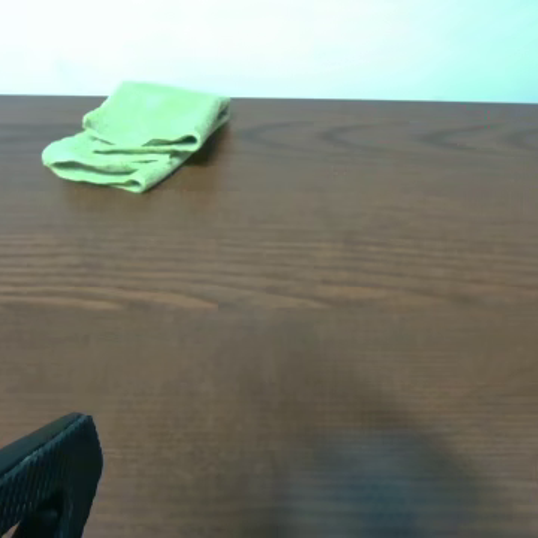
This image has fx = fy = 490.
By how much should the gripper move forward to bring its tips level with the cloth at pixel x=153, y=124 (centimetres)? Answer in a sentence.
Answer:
Measured along the approach axis, the fingertips are short of the cloth at pixel x=153, y=124 by 39.6 centimetres.
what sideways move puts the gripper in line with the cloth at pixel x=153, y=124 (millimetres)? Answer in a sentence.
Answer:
Lining my fingers up with the cloth at pixel x=153, y=124 takes a sideways move of 154 millimetres to the left.
